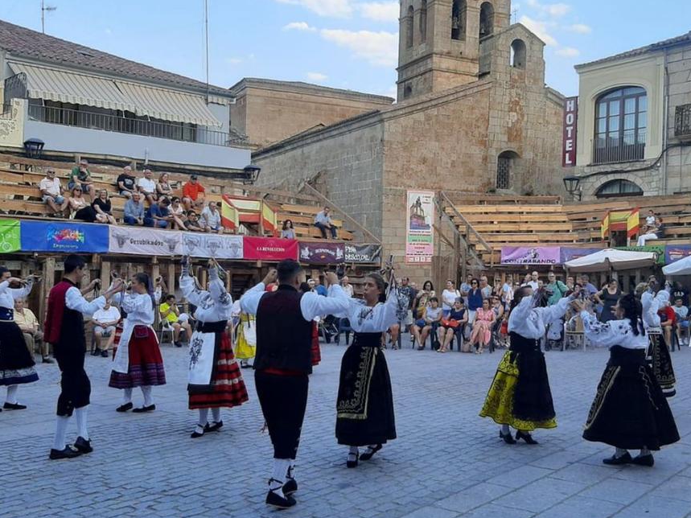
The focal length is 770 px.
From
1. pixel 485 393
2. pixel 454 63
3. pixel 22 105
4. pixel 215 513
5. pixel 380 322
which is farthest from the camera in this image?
pixel 454 63

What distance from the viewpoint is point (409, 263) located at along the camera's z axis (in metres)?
28.4

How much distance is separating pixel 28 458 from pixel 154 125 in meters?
23.1

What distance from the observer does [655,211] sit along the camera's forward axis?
24.7 meters

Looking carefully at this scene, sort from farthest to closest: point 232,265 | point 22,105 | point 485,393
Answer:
1. point 22,105
2. point 232,265
3. point 485,393

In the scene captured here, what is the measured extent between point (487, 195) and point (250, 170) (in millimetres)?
9096

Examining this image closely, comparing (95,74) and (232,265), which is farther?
(95,74)

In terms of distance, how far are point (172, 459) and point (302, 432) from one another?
1.71 meters

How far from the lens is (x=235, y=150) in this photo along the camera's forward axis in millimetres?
30438

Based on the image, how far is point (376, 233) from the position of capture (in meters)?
29.0

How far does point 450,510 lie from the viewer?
5.92 metres

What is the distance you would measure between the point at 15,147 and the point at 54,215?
8.27 m

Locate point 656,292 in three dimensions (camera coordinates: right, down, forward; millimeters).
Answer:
(5183, 557, 12703)

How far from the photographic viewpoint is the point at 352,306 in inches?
277

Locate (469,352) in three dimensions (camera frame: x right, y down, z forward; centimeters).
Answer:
(300, 226, 1858)

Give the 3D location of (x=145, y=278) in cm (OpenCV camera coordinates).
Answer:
(-258, 25, 1012)

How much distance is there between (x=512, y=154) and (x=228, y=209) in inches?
560

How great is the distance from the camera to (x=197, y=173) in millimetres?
29464

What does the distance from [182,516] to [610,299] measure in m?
8.55

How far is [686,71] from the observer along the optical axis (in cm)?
2694

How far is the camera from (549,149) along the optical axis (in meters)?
33.3

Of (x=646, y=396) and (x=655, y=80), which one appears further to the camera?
(x=655, y=80)

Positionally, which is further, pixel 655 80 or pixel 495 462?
pixel 655 80
